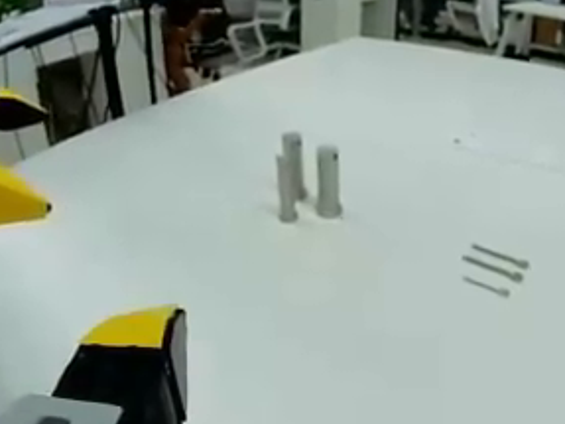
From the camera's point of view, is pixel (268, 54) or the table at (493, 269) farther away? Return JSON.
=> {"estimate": "pixel (268, 54)"}
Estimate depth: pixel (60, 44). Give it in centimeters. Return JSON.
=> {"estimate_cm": 168.8}
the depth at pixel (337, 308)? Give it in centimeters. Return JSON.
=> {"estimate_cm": 29.1}
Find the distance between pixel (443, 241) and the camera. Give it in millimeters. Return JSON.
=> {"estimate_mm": 340}
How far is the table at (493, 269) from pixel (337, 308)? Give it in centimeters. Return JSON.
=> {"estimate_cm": 12.9}
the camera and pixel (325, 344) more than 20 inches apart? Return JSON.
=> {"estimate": false}
